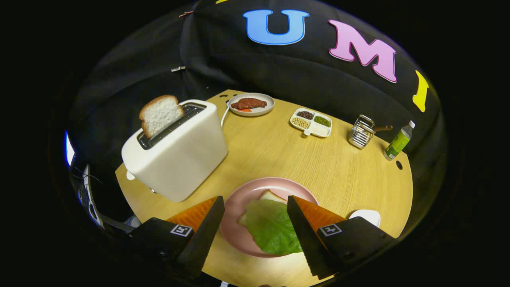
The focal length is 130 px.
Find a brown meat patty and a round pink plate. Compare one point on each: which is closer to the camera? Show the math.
Brown meat patty: at (250, 103), depth ≈ 52.4 cm
Round pink plate: at (239, 207), depth ≈ 23.2 cm
Depths: 23.2 < 52.4
Closer to the camera: round pink plate
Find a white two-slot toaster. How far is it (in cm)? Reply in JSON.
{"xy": [179, 155], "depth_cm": 18.6}
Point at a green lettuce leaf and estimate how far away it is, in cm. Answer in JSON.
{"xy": [270, 225], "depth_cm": 19.1}
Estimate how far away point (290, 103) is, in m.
0.600
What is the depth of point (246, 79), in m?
0.626
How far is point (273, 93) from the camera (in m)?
0.627
